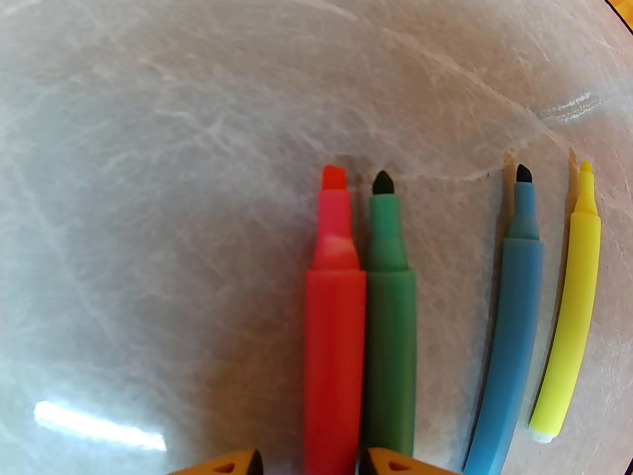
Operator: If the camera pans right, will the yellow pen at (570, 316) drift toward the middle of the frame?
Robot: yes
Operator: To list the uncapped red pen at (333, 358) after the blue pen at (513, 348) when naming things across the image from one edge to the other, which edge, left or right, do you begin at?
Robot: right
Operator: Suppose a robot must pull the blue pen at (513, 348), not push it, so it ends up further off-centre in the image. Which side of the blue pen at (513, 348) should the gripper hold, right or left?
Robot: right
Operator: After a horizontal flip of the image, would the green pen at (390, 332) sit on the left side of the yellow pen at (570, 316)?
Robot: no
